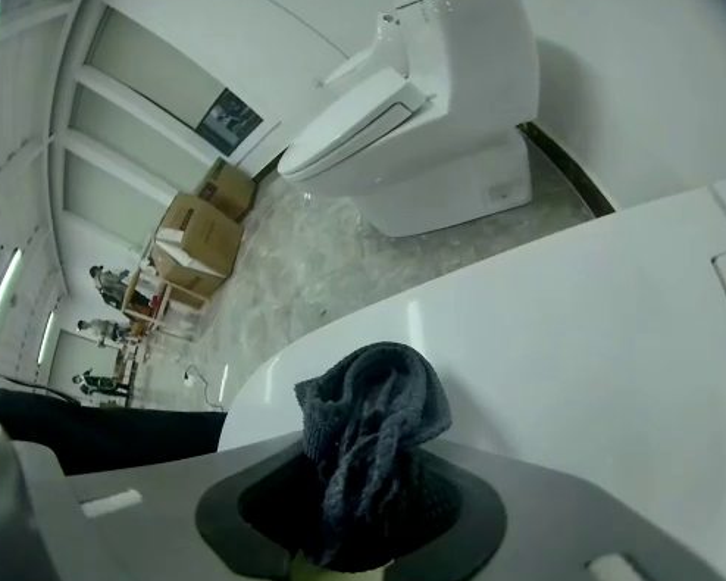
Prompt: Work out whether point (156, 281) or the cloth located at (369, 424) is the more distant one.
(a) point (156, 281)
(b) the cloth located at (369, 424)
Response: a

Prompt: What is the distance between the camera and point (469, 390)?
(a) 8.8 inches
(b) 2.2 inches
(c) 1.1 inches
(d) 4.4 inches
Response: d

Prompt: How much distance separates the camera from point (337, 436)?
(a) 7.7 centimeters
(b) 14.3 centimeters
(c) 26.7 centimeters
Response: a

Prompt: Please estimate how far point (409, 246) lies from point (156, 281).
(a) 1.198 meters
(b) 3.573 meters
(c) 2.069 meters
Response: c

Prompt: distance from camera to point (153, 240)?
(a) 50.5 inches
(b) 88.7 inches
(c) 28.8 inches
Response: a

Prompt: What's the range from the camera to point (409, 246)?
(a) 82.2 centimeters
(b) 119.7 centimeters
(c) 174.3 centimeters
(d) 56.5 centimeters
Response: a

